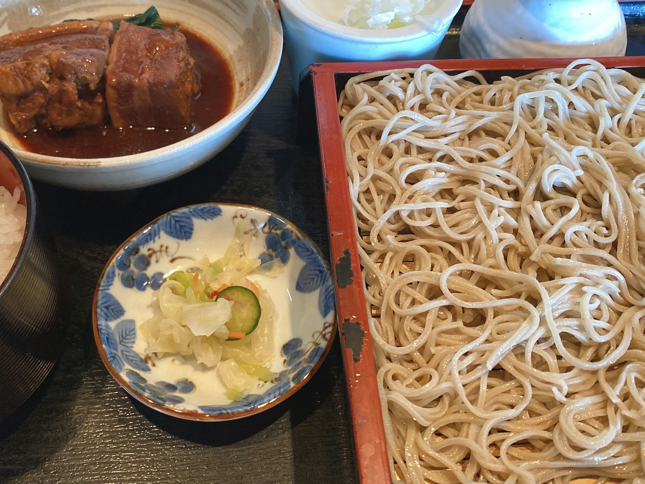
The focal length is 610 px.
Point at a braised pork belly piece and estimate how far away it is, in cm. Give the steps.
Pixel: (54, 74)
Opposite edges: (3, 107), (114, 32)
Apparent size = sqrt((114 - 3)**2 + (107 - 32)**2) = 134 px
Physical size ~ 6.3 cm
Distance = focal length * physical size / apparent size = 610 * 6.3 / 134 = 28.7 cm
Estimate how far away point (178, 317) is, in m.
0.25
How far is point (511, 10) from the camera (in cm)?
30.6
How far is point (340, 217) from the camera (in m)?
0.24
